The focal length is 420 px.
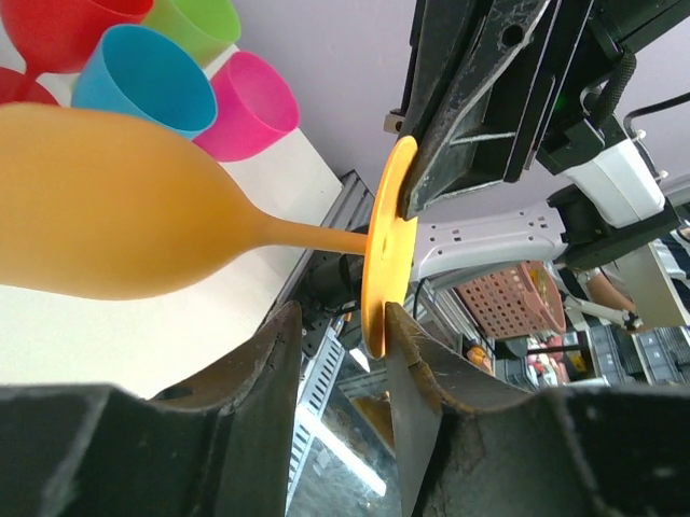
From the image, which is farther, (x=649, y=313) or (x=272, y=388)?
(x=649, y=313)

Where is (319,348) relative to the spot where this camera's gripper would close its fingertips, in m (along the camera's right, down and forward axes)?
(-0.035, 0.099, 0.404)

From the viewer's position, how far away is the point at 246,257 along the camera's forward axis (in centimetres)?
51.6

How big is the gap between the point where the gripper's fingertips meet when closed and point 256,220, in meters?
0.048

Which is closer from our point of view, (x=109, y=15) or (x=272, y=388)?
(x=272, y=388)

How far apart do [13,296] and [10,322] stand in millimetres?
20

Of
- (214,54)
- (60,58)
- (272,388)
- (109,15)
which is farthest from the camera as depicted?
(214,54)

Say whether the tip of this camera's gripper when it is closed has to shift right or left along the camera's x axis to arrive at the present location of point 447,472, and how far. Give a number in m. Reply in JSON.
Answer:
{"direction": "right", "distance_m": 0.016}

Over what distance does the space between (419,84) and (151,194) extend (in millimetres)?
110

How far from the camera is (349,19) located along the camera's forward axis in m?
0.657

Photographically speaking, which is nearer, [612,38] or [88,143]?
[88,143]

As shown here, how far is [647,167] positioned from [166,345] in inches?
19.19

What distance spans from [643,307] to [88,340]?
1.062 metres

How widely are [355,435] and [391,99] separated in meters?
0.534

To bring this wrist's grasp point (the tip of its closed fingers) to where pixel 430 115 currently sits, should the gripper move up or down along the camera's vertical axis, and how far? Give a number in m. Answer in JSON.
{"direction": "up", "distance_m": 0.073}

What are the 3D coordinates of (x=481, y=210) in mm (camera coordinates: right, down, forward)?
(251, -92, 789)

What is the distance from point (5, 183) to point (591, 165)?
1.338 ft

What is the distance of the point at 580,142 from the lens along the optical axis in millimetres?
286

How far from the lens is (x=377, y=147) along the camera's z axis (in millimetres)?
772

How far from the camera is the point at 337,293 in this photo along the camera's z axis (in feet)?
1.784

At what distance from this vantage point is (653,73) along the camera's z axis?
0.591 m

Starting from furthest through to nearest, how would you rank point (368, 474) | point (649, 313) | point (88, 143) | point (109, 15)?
point (649, 313)
point (368, 474)
point (109, 15)
point (88, 143)

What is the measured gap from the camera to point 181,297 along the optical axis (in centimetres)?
42.4

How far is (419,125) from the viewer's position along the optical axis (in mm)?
155

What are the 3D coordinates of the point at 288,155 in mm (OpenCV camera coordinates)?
(-96, -166, 673)

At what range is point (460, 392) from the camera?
71 mm

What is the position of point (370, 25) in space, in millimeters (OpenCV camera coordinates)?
(35, -368, 655)
